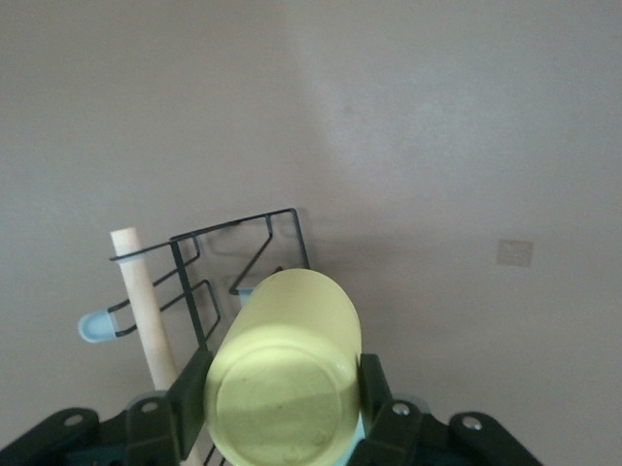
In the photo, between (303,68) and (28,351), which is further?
(28,351)

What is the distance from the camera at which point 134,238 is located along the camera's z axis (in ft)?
0.66

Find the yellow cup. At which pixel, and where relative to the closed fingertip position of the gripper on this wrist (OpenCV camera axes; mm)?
[287,378], offset (2, -10, -35)

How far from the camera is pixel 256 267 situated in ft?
1.23

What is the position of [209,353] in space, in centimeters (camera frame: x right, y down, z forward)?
(-4.3, 4.9, 15.4)

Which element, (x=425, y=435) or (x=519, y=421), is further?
(x=519, y=421)

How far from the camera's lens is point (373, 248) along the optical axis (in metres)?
0.36

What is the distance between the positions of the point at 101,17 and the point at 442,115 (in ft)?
1.11

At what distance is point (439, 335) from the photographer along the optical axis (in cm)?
35.9

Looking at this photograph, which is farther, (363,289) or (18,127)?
(18,127)

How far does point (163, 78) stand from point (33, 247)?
234mm

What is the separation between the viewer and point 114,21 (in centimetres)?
36.2

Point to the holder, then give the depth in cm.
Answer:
(243, 253), 37.4 cm

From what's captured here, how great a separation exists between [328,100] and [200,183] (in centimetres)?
14.7

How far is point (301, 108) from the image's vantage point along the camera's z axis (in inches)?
13.72

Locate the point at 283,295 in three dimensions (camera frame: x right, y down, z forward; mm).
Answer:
(-14, 28, 174)

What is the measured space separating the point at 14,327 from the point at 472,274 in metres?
0.50

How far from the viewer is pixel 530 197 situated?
33.2cm

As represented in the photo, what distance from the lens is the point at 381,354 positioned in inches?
14.54
